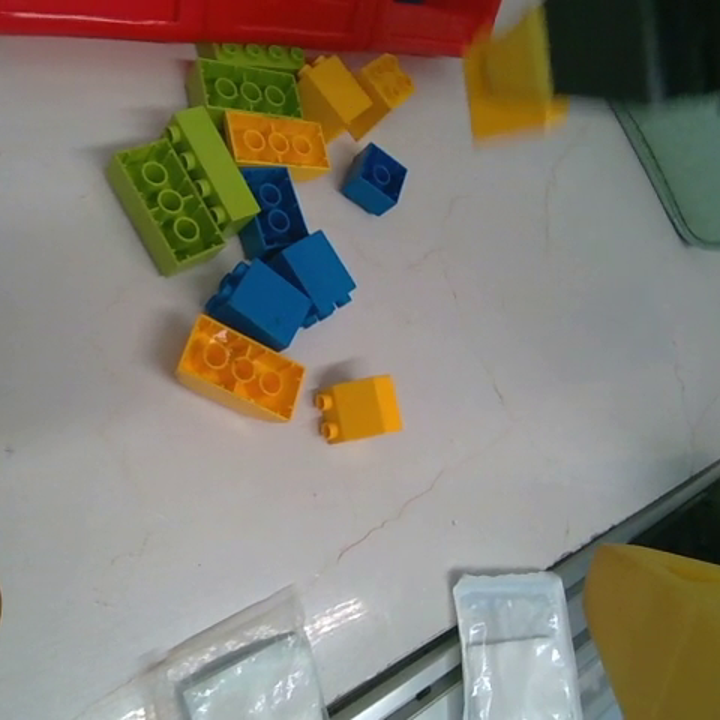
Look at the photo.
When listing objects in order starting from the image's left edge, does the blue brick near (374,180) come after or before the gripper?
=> after
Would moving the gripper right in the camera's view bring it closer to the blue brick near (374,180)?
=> yes
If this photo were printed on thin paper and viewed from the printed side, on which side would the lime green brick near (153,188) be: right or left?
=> left
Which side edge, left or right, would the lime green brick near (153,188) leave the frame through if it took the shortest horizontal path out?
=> left
